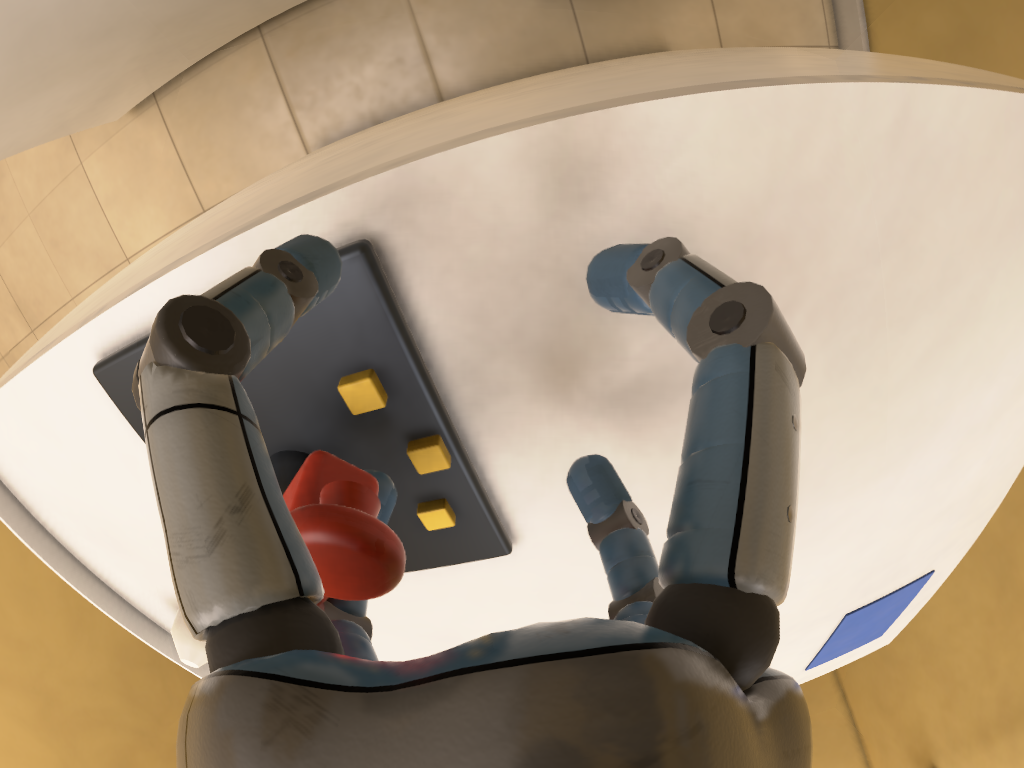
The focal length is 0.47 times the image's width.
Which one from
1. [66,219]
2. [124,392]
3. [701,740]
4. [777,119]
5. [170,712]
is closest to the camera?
[701,740]

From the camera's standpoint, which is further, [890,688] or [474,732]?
[890,688]

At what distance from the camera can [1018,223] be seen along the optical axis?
0.122 meters

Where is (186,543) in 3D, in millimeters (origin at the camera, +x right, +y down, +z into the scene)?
(-34, 17, 40)

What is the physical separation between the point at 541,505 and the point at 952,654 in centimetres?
144.1

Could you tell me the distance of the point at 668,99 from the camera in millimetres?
107

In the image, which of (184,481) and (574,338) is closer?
(184,481)

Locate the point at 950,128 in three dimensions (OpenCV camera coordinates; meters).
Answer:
(0.159, -0.093, 0.103)

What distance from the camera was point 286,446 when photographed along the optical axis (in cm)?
16.0

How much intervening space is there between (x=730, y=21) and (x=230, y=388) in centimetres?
112.6

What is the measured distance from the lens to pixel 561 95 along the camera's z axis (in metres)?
0.182

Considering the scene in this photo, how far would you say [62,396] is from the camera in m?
0.149

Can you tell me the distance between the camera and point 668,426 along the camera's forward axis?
0.576 ft

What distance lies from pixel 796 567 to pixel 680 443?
0.175 meters

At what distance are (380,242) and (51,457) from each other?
0.750 ft

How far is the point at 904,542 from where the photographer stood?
0.273 metres

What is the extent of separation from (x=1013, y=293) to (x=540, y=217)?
0.817ft

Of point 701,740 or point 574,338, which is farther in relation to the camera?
point 574,338

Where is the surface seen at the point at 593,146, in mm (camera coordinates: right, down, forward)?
(22, -63, 115)

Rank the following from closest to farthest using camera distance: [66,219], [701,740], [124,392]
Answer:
[701,740]
[124,392]
[66,219]

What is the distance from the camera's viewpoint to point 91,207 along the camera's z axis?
83.4cm

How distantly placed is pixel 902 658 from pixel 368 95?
2.109 metres

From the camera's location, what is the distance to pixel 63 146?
721 millimetres
